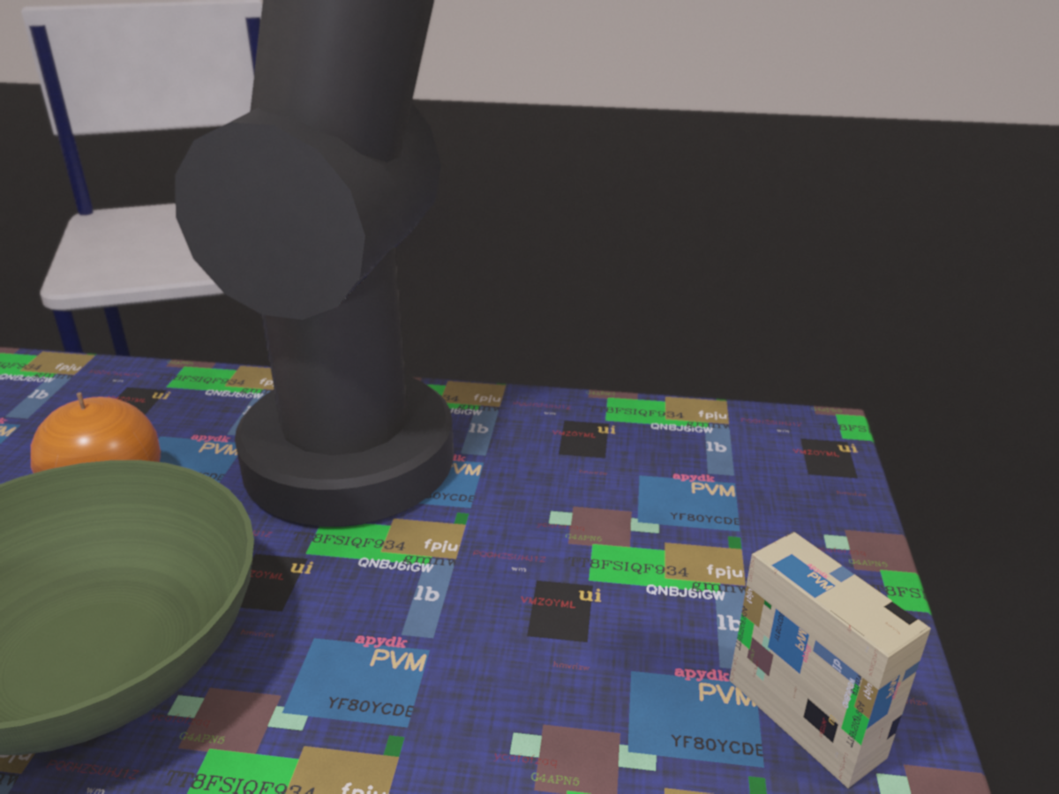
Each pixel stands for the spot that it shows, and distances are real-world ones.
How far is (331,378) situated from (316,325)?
35 millimetres

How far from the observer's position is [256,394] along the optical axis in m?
0.669

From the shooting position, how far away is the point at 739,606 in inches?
19.35

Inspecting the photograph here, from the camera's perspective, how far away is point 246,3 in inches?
68.78

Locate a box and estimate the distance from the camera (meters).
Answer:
[825, 655], 0.385 meters

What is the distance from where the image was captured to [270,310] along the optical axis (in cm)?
48.1

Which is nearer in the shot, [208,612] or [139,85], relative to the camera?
[208,612]

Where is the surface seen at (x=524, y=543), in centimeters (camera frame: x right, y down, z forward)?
(-0.3, 8.5, 53.3)

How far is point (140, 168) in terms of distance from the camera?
3.539 m

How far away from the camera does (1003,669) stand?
1.467 metres

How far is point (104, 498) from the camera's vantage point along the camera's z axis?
0.502 meters

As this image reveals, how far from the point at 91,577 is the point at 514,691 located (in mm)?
238

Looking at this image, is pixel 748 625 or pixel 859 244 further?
pixel 859 244

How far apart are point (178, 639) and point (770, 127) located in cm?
404.5

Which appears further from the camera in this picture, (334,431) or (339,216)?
(334,431)

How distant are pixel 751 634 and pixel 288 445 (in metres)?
0.292

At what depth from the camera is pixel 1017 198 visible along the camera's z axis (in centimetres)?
331.9

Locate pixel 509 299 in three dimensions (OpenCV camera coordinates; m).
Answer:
(-0.056, -0.275, 2.589)
